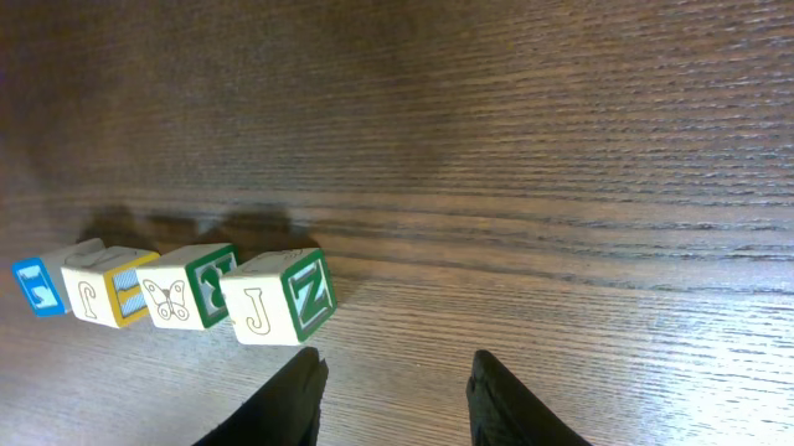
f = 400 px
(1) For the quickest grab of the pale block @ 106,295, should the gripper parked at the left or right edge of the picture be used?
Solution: left
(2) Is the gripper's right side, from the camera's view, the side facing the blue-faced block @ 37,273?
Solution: no
